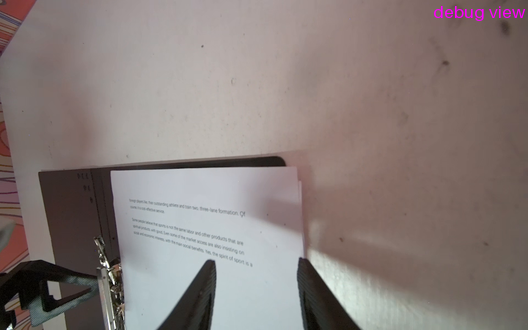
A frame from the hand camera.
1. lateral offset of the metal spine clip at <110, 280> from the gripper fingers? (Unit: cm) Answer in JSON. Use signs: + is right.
{"right_cm": -16.6}
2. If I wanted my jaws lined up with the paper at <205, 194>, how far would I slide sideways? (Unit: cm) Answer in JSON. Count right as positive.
{"right_cm": -3.6}
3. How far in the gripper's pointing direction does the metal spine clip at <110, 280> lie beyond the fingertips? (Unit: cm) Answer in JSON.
{"result_cm": 7.4}
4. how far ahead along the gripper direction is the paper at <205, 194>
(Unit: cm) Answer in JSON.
{"result_cm": 5.4}
